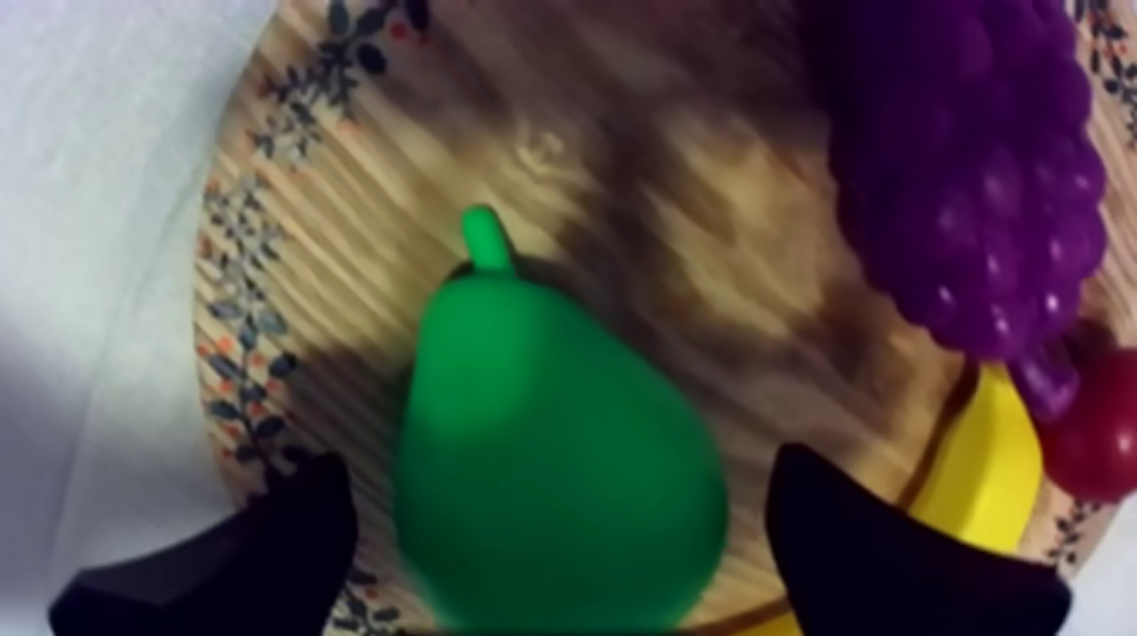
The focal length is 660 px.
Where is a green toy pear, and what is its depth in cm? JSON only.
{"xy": [562, 489], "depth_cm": 10.3}
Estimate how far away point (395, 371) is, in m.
0.142
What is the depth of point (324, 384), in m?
0.139
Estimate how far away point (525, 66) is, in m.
0.129
